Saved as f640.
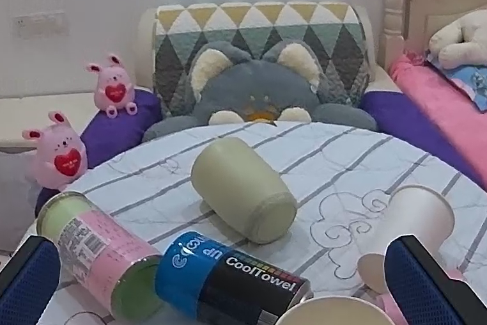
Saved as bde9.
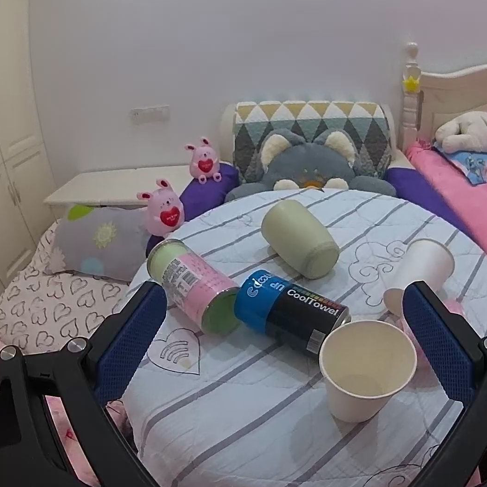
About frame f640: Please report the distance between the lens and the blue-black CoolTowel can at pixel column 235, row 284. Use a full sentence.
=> The camera's distance to the blue-black CoolTowel can at pixel column 235, row 284 comes out to 26.2 centimeters.
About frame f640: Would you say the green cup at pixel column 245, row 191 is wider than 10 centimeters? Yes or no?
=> No.
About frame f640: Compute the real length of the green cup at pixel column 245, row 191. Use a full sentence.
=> The overall length of the green cup at pixel column 245, row 191 works out to 12.0 centimeters.
